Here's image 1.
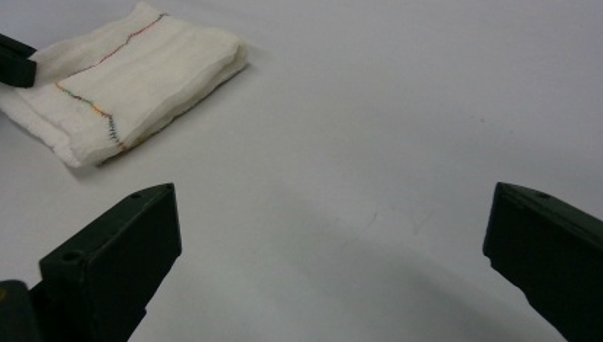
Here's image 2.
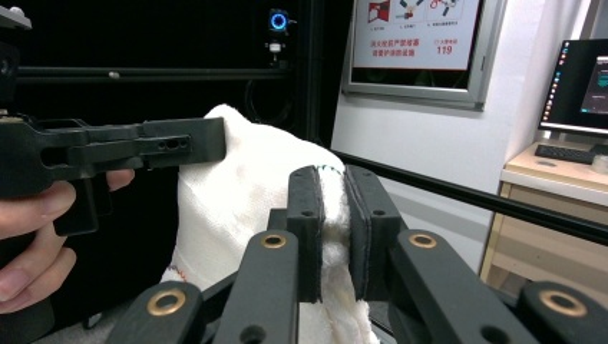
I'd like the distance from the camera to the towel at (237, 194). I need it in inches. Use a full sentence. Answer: The towel at (237, 194) lies at roughly 6.4 in from the camera.
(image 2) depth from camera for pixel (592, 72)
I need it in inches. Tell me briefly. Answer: The camera is separated from pixel (592, 72) by 45.5 in.
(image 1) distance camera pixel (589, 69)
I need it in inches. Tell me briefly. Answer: The picture puts pixel (589, 69) at a depth of 6.9 in.
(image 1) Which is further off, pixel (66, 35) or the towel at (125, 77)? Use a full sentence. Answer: Checking pixel (66, 35) against the towel at (125, 77), the farther from the camera turns out to be pixel (66, 35).
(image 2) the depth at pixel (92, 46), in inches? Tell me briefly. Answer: The camera is separated from pixel (92, 46) by 33.8 in.
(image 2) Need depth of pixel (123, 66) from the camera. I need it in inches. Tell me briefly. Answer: The z-distance from the camera to pixel (123, 66) is 36.5 in.
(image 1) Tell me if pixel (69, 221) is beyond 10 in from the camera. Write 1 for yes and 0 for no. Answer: 0
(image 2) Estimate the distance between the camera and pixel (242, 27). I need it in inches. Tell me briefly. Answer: The camera sees pixel (242, 27) at a depth of 45.3 in.
